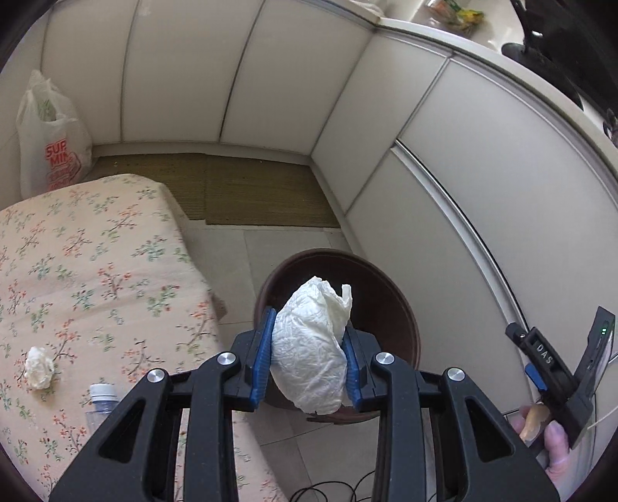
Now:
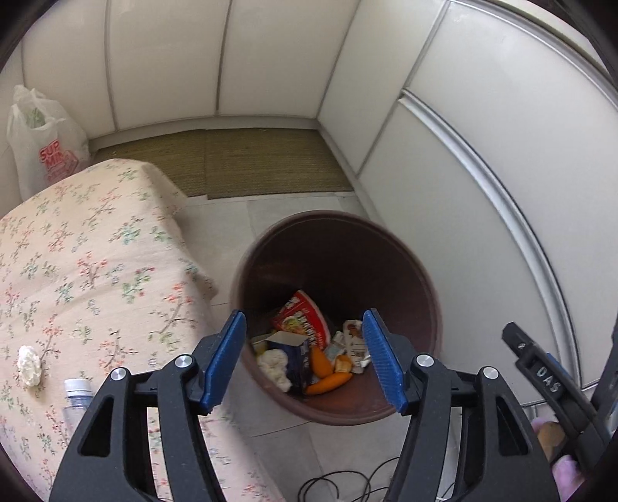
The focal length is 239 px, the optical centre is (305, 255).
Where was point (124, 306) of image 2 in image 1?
[149, 318]
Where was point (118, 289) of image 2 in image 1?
[143, 302]
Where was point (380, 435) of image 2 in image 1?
[362, 448]
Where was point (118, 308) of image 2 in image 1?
[143, 320]
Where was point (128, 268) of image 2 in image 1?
[153, 284]
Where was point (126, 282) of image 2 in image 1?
[152, 297]
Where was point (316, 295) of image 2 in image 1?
hidden
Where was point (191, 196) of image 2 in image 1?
[191, 219]
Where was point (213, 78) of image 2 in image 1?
[221, 105]
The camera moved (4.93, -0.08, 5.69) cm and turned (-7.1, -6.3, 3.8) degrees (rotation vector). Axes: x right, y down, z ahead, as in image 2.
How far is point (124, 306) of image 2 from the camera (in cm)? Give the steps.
In image 1: (149, 318)
Lens distortion: too large to triangulate
Estimated depth ≈ 21.0 cm
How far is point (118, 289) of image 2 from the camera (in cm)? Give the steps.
In image 1: (143, 302)
Lens distortion: too large to triangulate
Estimated depth ≈ 21.6 cm
